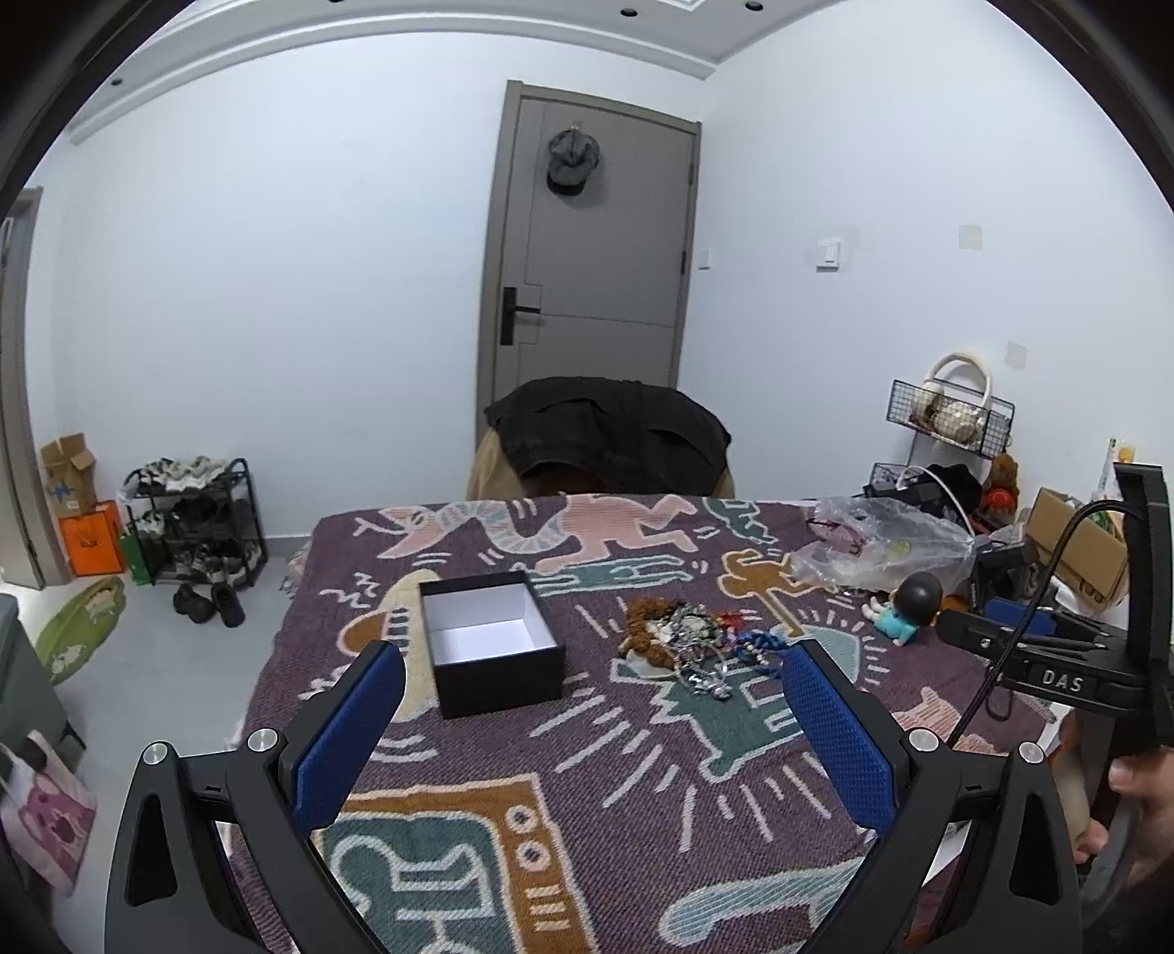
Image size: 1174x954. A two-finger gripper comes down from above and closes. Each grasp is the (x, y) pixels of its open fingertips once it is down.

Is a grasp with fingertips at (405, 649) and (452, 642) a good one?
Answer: Yes

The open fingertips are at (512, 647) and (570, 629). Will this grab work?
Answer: Yes

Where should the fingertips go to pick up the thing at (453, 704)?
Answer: [[515, 640], [566, 630]]

